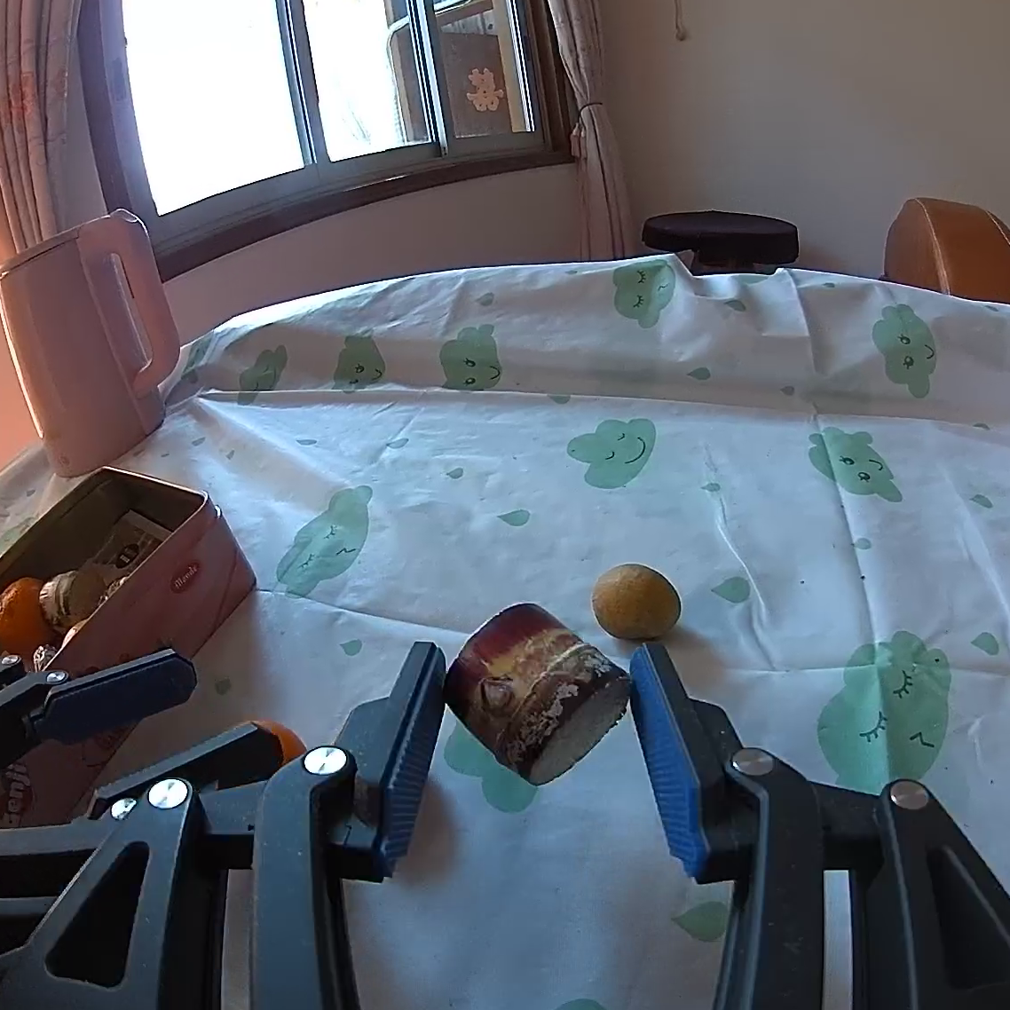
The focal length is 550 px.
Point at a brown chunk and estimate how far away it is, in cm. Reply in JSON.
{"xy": [536, 705], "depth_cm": 10.1}
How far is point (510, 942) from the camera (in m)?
0.11
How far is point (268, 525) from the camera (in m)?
0.26
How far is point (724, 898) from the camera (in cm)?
10.7
